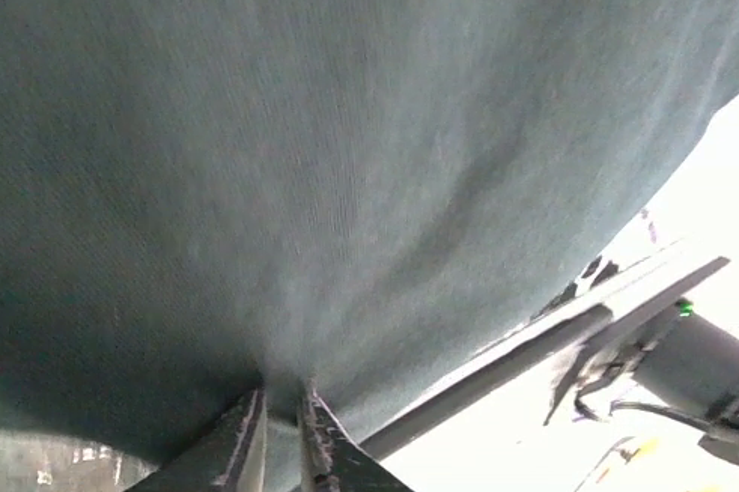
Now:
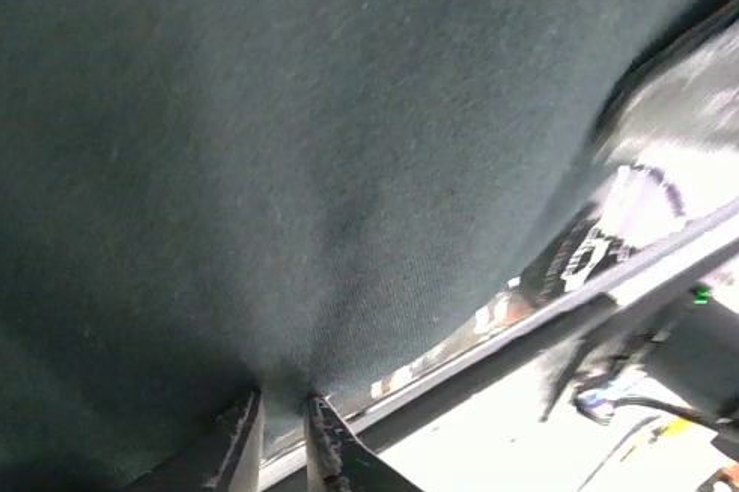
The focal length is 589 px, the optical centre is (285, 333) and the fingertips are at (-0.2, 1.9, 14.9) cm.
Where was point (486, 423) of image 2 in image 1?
[495, 424]
